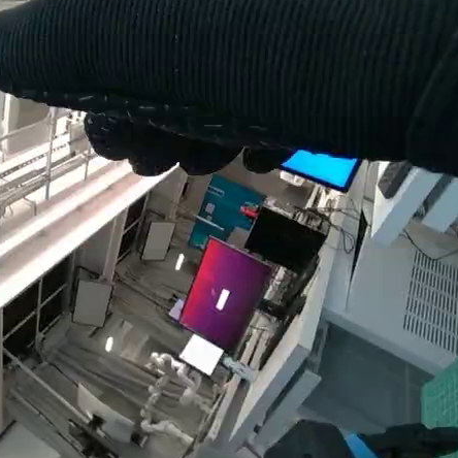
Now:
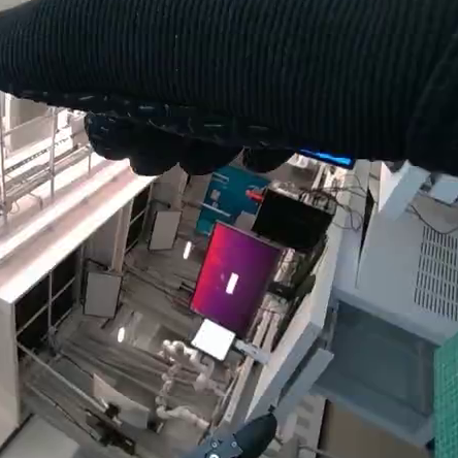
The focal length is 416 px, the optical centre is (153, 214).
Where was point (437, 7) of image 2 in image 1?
on the gripper
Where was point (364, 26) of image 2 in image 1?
on the gripper
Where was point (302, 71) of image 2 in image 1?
on the gripper
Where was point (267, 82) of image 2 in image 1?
on the gripper
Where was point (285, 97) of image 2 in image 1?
on the gripper
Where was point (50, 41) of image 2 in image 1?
on the gripper
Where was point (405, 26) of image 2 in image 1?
on the gripper
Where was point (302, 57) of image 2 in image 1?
on the gripper
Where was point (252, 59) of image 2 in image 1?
on the gripper
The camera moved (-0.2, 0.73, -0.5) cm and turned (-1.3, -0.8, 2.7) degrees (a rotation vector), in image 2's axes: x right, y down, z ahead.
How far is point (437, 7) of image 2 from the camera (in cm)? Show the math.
In image 1: it moves with the camera, so can't triangulate
Estimated depth ≈ 4.8 cm
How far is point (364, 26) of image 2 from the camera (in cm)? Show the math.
In image 1: it moves with the camera, so can't triangulate
Estimated depth ≈ 5.2 cm
